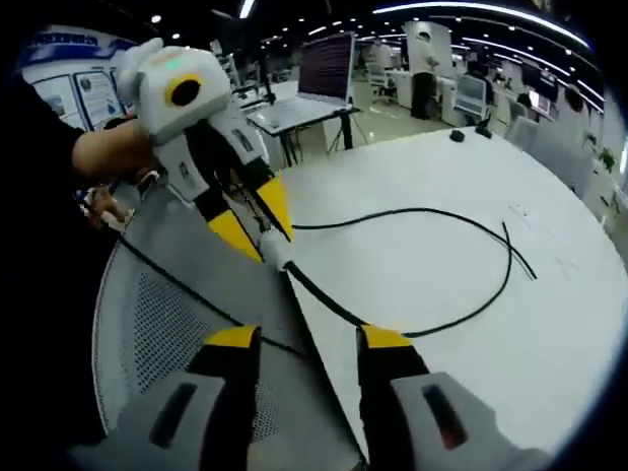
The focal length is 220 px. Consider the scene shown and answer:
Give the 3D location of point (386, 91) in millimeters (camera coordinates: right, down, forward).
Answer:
(1637, -3234, 3843)

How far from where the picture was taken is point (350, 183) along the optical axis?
52.5 cm

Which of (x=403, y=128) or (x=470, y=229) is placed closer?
(x=470, y=229)

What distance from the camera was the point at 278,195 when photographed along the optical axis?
0.532 feet

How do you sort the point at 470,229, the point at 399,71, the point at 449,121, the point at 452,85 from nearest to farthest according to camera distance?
the point at 470,229 < the point at 452,85 < the point at 449,121 < the point at 399,71

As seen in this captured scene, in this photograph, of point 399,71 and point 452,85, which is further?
point 399,71

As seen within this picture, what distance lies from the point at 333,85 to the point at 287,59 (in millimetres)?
5215

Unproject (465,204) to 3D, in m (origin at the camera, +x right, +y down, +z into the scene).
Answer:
(0.362, -0.074, 0.417)

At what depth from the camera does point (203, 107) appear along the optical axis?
0.420 ft

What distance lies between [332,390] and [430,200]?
1.420 ft

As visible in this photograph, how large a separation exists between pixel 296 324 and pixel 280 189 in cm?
22.4

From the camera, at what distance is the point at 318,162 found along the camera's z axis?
0.620 m

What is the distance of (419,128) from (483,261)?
3.189 m

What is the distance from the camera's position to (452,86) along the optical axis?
7.391 feet

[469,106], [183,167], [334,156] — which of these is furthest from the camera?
[469,106]

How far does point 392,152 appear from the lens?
0.620 metres

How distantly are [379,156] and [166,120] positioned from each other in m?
0.605

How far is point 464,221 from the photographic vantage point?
381 millimetres

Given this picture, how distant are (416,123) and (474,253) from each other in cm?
341.8

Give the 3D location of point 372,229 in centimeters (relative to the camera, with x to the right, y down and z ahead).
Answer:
(11.4, -1.1, 40.6)

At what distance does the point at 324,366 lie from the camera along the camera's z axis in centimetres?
26.3

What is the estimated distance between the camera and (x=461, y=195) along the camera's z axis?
0.440m

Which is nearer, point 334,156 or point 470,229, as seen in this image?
point 470,229
